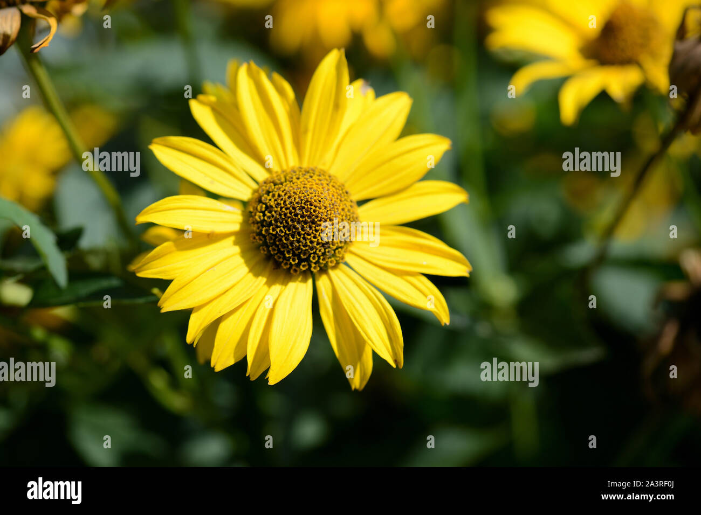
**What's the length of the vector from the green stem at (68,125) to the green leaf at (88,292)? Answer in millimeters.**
37 millimeters

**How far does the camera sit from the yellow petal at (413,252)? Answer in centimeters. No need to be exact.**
18 centimeters

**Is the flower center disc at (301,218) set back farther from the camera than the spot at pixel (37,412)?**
no

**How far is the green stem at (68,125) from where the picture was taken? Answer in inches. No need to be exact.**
7 inches

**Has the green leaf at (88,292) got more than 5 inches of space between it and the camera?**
yes

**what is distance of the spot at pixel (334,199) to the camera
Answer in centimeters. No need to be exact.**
19 centimeters

